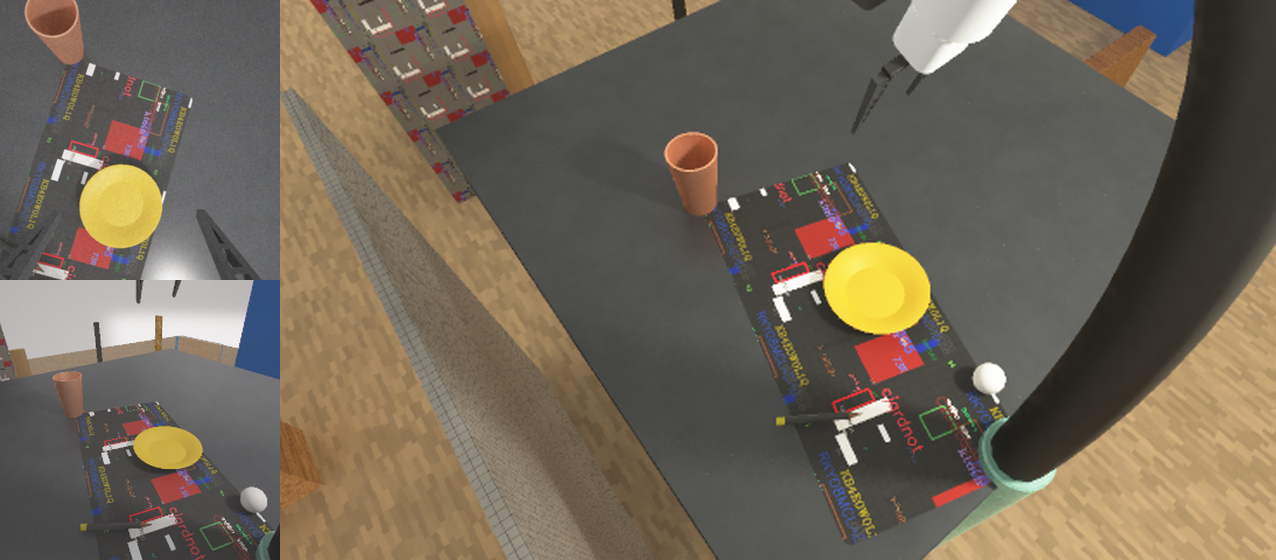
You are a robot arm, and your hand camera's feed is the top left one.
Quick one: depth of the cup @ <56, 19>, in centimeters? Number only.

37.7

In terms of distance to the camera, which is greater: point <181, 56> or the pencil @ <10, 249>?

point <181, 56>

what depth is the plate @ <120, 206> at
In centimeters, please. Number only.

40.9

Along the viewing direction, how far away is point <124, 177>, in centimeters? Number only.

41.0

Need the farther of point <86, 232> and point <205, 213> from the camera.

point <86, 232>

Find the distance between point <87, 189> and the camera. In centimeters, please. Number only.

39.2

